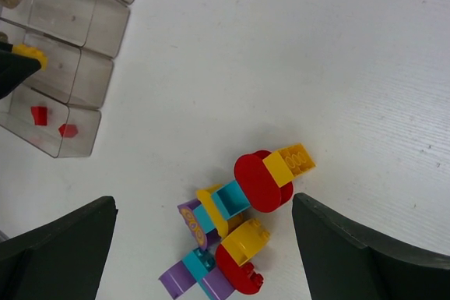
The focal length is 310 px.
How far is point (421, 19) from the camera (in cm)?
29.1
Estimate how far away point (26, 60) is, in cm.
39.6
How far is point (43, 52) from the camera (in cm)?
51.8
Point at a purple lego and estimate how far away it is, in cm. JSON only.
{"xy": [177, 279], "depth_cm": 35.1}
